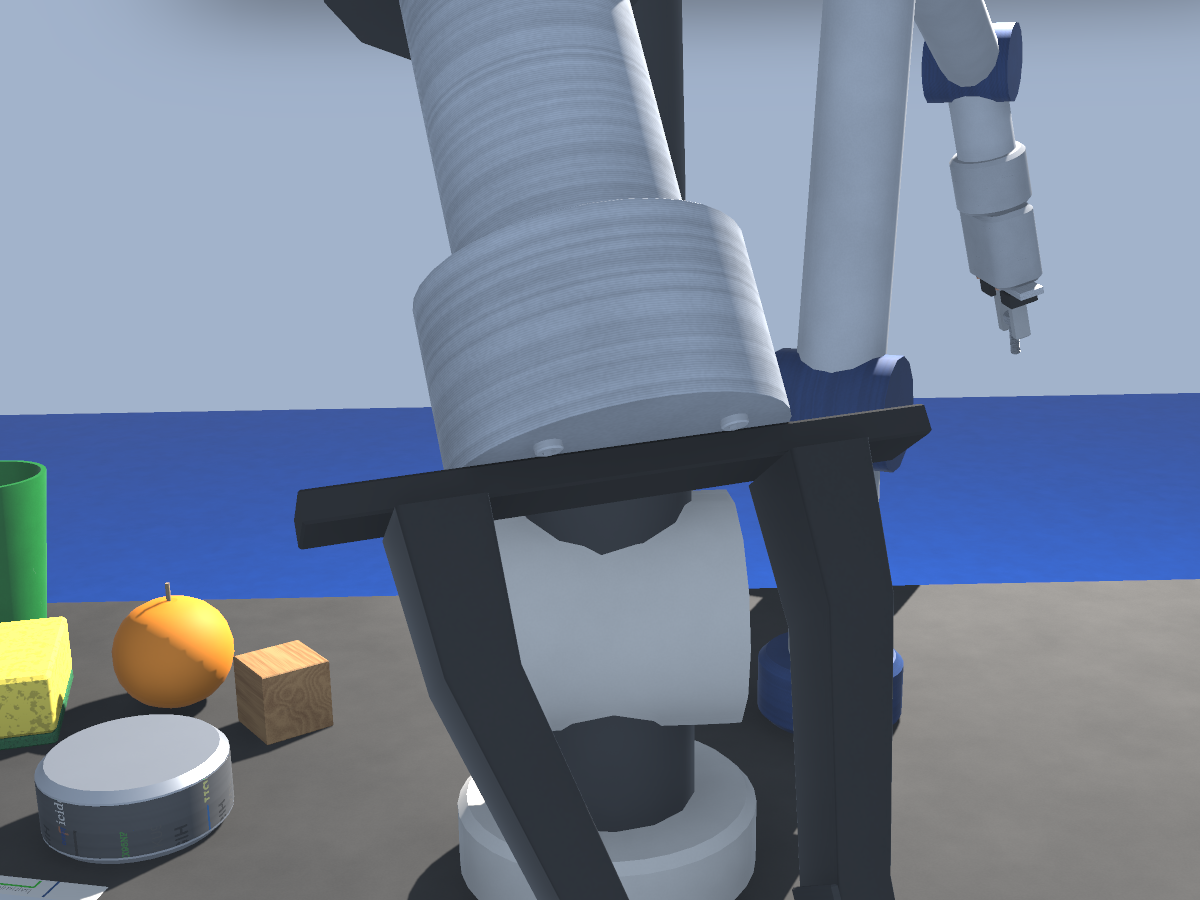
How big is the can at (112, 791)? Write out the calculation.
True span ≈ 8.3 cm
Opposite edges: (37, 801), (232, 776)
Apparent span = √((232 − 37)² + (801 − 776)²) = 197 px
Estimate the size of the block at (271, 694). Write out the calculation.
True span ≈ 5.2 cm
Opposite edges: (237, 704), (329, 680)
Apparent span = √((329 − 237)² + (704 − 680)²) = 95 px
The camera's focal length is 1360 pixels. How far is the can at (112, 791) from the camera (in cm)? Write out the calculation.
Distance from the camera = focal length × true span / apparent span = 1360 × 8.3 / 197 = 57.3 cm
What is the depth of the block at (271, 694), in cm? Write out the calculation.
Distance from the camera = focal length × true span / apparent span = 1360 × 5.2 / 95 = 74.4 cm
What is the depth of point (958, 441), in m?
4.531
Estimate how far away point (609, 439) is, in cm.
23.3
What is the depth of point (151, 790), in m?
0.588
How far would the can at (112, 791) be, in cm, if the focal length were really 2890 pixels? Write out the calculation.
Distance from the camera = focal length × true span / apparent span = 2890 × 8.3 / 197 = 121.8 cm
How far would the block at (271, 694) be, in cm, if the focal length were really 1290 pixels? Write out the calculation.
Distance from the camera = focal length × true span / apparent span = 1290 × 5.2 / 95 = 70.6 cm
